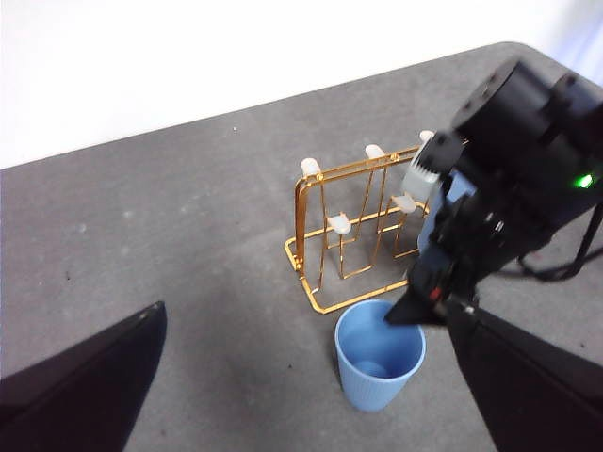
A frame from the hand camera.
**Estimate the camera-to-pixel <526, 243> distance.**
31.3cm

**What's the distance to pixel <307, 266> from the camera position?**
59.1cm

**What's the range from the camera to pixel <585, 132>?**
26.2cm

